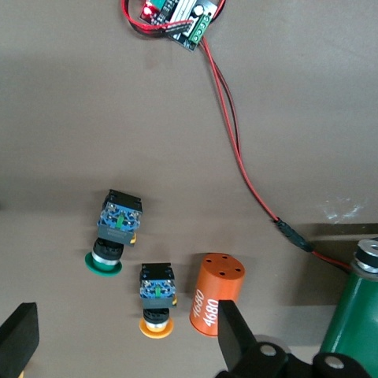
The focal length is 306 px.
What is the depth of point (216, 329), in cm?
32.1
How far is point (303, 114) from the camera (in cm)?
27.4
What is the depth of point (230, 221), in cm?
31.8
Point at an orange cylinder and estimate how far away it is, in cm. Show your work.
Pixel: (217, 294)
Edge pixels: (204, 334), (227, 254)
Apparent size = sqrt((227 - 204)**2 + (334 - 254)**2) = 83 px
Physical size ~ 8.9 cm
Distance = focal length * physical size / apparent size = 306 * 8.9 / 83 = 32.8 cm
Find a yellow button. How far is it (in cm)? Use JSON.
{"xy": [156, 299], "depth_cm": 32.0}
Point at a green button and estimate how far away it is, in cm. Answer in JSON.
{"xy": [113, 232], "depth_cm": 28.1}
